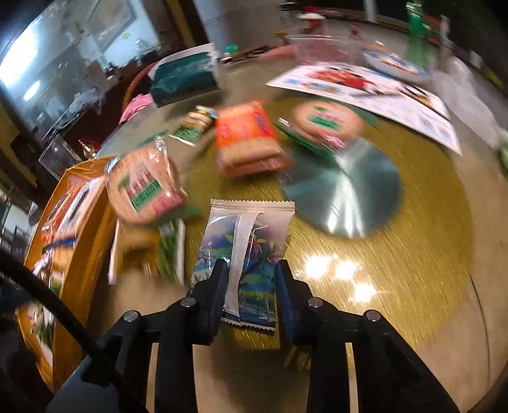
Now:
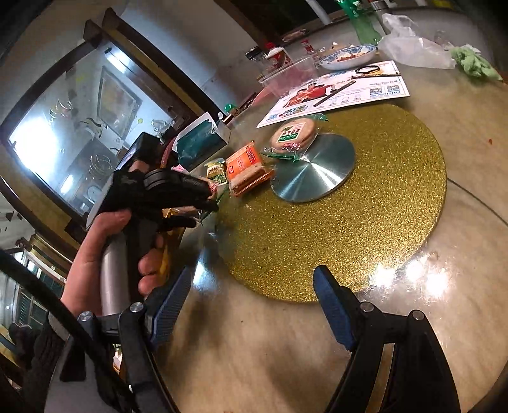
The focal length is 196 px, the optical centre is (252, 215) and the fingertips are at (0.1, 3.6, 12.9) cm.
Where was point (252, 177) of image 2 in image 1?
[259, 157]
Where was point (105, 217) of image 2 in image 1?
out of view
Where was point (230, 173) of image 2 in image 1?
[223, 137]
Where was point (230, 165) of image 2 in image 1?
[225, 124]
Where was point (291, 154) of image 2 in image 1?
[323, 149]
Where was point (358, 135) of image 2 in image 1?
[410, 169]
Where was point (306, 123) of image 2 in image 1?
[352, 117]
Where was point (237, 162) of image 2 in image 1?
[238, 124]
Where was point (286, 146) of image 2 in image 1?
[320, 135]
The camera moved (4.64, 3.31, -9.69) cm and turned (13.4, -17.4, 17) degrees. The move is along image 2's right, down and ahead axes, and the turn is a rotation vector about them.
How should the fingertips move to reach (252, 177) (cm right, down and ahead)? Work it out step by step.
Same point in image 1: (259, 157)
Lens distortion: small
Corrected for the turn = (259, 157) rotated by (-13.4, 17.4, -17) degrees = (308, 194)
Parallax in x = 308 - 252 = 56 px
Pixels from centre = 308 - 252 = 56 px
Depth = (focal length * move right - pixels from centre * move ahead) / parallax = (196 * 4.64 - 56 * (-9.69)) / 56 = (909.44 - (-542.64)) / 56 = 1452.08 / 56 = 25.9 cm
Right of the camera = (x - centre x) * depth / focal length = (252 - 252) * 25.9 / 196 = 0.0 cm
Down from the camera = (y - centre y) * depth / focal length = (177 - 215) * 25.9 / 196 = -5.0 cm
From the fingertips = (right, down, depth) - fingertips = (0.0, -5.0, 25.9) - (0.1, 3.6, 12.9) = (-0.1, -8.6, 13.0) cm
Between the fingers? no
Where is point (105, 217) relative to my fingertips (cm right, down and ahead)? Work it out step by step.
Same point in image 1: out of view, so can't triangulate
Depth by eye ~ 12.8 cm
Right of the camera ~ -12.1 cm
Down from the camera ~ 0.2 cm
From the fingertips = (right, down, depth) - fingertips = (-12.1, 0.2, 12.8) - (0.1, 3.6, 12.9) = (-12.2, -3.4, -0.1) cm
Between the fingers? no
